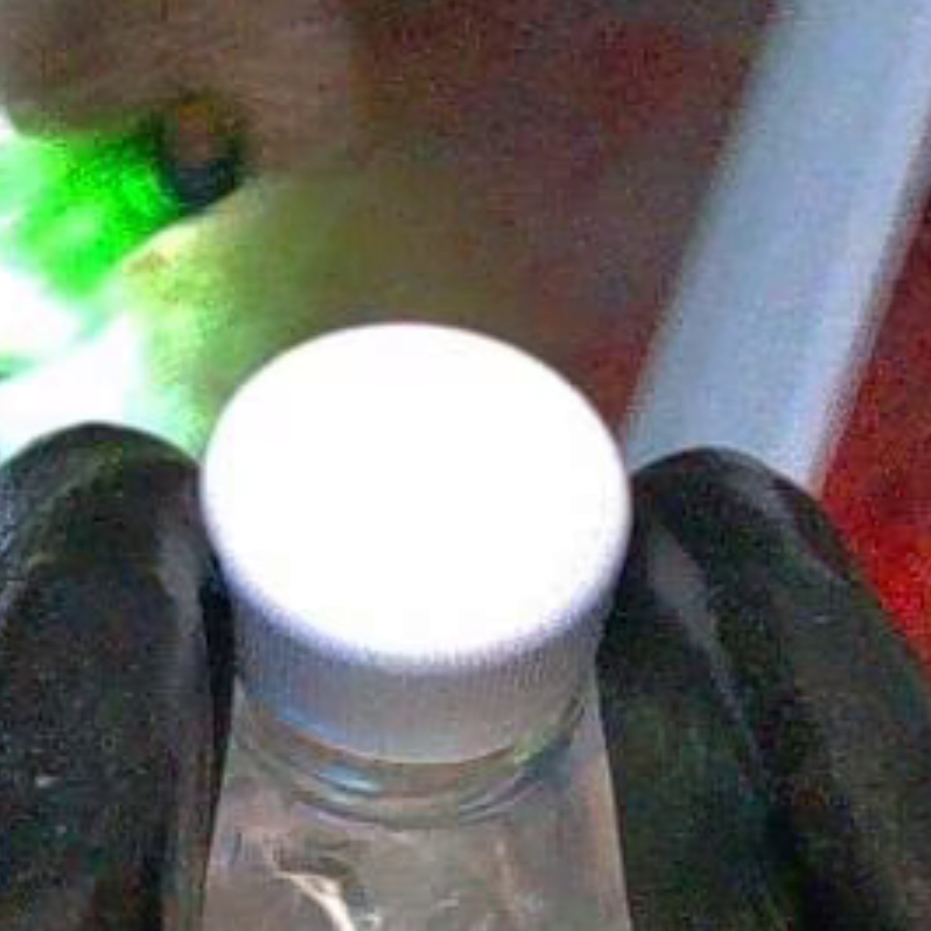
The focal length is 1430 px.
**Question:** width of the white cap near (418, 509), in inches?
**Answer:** 1.0 in.

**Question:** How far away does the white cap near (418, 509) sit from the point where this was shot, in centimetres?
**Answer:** 9.1 cm.

